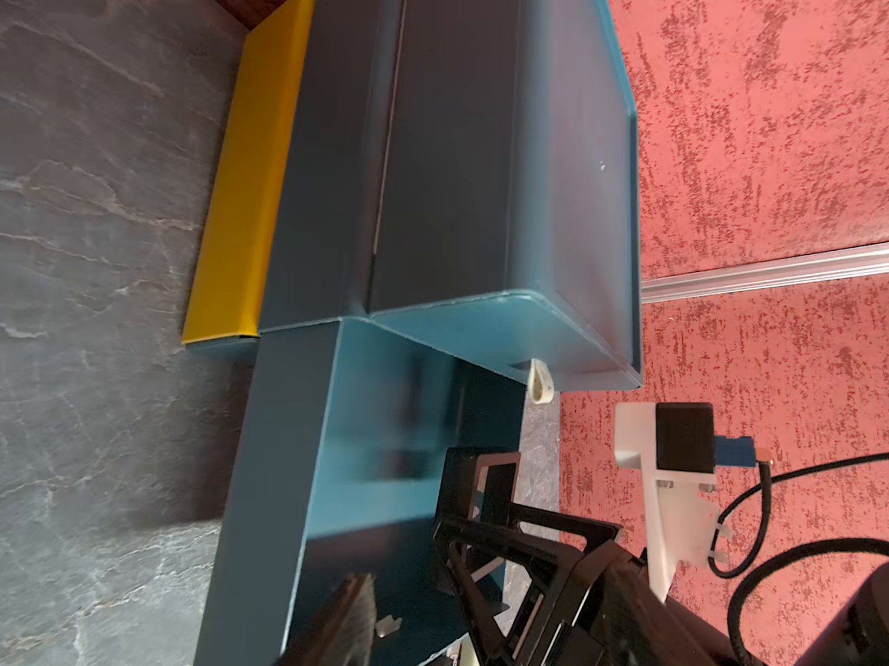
Straight-line range from the fingertips to the yellow strip seen at (225, 301): 20 centimeters.
